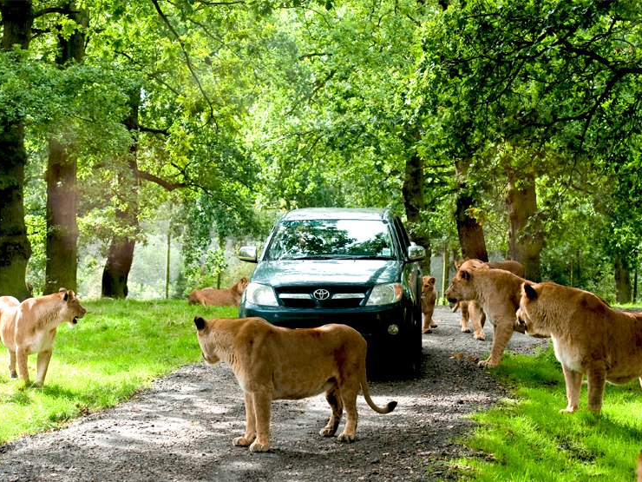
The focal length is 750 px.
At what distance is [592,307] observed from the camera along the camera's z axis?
699 centimetres

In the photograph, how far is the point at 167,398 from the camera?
8.26 metres

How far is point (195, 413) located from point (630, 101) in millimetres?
9773

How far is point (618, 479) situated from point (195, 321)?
3.24 metres

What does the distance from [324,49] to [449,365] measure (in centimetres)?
1788

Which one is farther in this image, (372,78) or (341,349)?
(372,78)

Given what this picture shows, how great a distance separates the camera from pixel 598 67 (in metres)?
10.6

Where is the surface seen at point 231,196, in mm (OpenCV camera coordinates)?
(-2896, -1427, 24293)

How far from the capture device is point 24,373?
8116 mm

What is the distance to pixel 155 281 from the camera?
105ft

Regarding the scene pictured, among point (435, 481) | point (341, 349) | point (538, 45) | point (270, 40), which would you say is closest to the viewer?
point (435, 481)

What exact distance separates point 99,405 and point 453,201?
13.7 meters

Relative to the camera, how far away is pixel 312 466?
5535 mm

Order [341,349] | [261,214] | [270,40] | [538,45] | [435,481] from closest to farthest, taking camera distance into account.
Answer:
[435,481]
[341,349]
[538,45]
[270,40]
[261,214]

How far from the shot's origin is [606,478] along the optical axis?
5.17 metres

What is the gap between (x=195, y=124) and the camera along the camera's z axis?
76.8ft

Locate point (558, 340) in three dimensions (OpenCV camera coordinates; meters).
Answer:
(2.20, 0.93, 7.04)

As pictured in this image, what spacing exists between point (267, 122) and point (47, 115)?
13.3 meters

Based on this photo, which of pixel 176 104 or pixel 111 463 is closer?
pixel 111 463

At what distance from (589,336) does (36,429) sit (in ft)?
16.4

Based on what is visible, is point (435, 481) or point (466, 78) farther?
point (466, 78)

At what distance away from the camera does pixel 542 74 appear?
36.3ft

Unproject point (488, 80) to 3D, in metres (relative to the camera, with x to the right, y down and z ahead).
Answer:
(2.24, -2.15, 10.13)
